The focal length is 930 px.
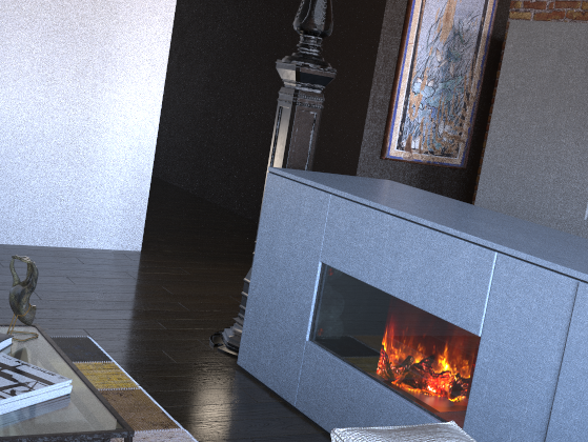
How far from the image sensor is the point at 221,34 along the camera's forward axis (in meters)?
8.54

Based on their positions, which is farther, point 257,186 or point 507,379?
point 257,186

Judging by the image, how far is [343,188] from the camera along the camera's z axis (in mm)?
3364

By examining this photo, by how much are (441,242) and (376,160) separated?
12.6ft

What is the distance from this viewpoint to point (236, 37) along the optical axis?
828cm

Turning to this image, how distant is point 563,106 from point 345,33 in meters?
1.92

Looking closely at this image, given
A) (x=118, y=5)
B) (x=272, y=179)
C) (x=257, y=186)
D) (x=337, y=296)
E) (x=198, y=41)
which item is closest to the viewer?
(x=337, y=296)

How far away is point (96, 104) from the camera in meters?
5.52

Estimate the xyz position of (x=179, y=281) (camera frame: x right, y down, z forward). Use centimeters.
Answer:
(-64, 34, 521)

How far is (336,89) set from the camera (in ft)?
22.4

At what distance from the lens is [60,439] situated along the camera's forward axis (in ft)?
6.26

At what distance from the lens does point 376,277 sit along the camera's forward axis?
307 cm

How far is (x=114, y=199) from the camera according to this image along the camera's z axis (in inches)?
224

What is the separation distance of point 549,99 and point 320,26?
2.17 metres

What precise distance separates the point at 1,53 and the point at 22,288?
122 inches

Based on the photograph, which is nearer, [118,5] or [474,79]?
[118,5]

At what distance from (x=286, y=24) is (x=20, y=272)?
11.5 ft

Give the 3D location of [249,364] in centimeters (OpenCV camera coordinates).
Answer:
(-18, 58, 376)

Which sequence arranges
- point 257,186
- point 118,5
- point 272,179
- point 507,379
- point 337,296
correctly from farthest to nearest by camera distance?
point 257,186, point 118,5, point 272,179, point 337,296, point 507,379

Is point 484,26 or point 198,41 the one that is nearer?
point 484,26

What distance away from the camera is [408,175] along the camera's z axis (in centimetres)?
677

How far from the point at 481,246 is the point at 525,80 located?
3.35 meters

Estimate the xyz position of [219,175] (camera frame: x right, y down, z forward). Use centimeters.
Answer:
(-67, -41, 839)
